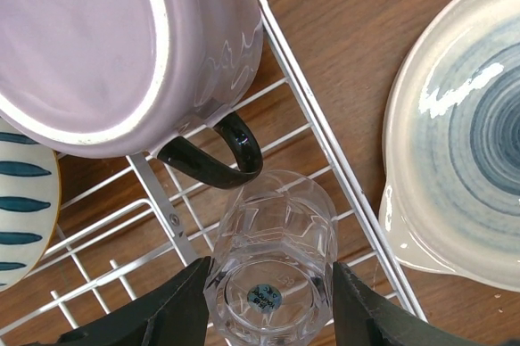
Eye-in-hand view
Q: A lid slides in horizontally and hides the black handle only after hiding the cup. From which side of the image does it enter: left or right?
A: right
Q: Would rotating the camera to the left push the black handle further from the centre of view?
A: no
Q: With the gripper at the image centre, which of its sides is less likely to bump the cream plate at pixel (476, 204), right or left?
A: left
